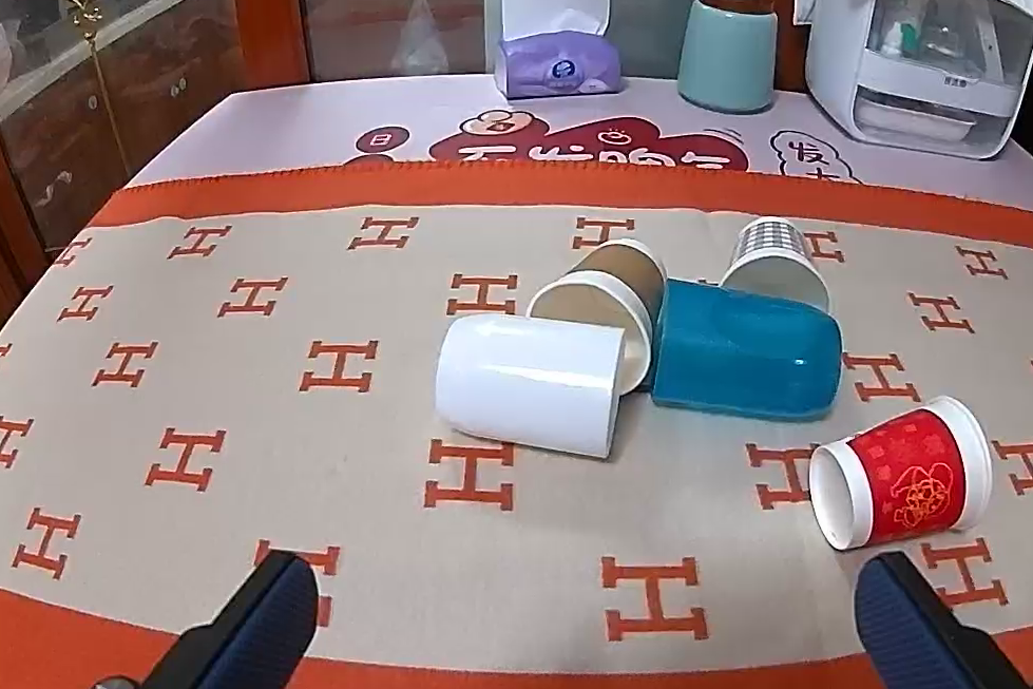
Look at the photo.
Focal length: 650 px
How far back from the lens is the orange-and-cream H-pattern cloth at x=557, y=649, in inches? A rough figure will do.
10
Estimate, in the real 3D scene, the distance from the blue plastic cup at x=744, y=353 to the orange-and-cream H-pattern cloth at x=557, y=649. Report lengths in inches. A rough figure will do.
7
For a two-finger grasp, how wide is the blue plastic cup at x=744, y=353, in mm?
67
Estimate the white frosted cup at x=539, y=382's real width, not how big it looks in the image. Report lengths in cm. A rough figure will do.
6
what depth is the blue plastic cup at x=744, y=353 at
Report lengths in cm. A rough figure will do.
34
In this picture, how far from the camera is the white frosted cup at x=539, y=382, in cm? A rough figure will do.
31
